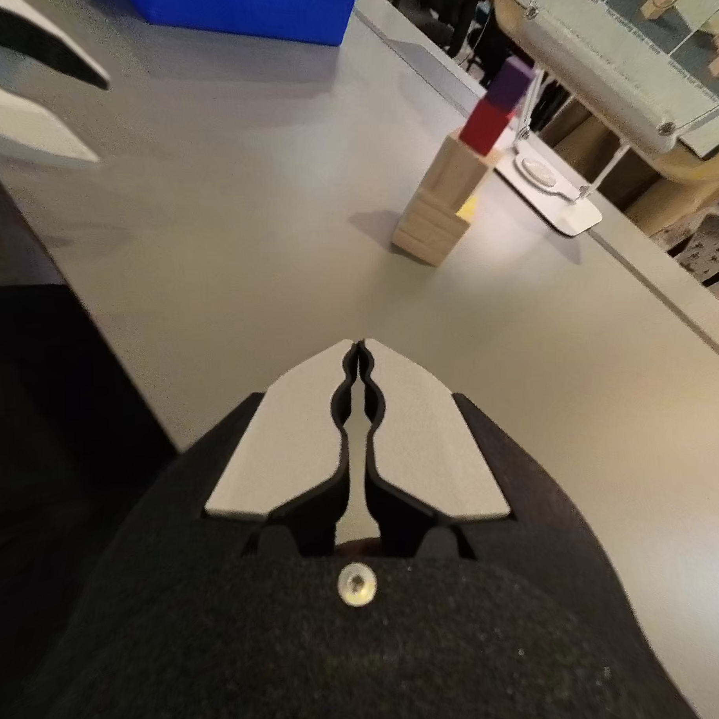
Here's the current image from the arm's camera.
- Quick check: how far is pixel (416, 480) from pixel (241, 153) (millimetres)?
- 313 mm
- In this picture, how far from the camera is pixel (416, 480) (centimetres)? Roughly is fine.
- About 7 cm.
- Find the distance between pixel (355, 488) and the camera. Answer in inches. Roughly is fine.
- Maybe 7 in.
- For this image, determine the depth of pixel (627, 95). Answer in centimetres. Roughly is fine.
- Looks like 32 cm.
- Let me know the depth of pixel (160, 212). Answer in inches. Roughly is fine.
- I'd estimate 9 in.
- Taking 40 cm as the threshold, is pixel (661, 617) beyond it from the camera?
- no
